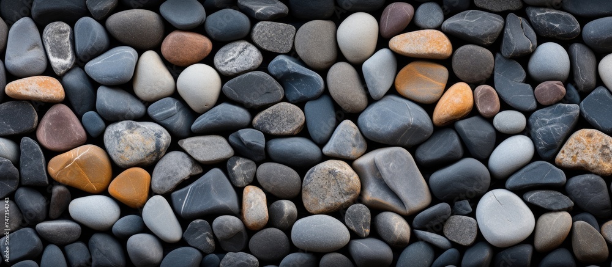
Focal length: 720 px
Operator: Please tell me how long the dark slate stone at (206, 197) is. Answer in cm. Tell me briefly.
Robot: 4.8 cm end to end.
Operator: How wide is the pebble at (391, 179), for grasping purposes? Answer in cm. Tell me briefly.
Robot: Close to 6.2 cm.
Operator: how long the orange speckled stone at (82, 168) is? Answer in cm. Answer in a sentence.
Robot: I'd say 4.9 cm.
